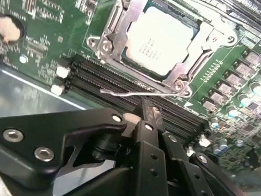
The cpu @ [157, 40]: how wide (centimetres)? A rough figure will do. Answer in a sentence.
=> I'd say 5 centimeters.
How much distance separates the camera from the cpu @ [157, 40] (centimetres)? A rough figure will do. Tell me briefly.
=> Roughly 17 centimeters from the viewpoint.
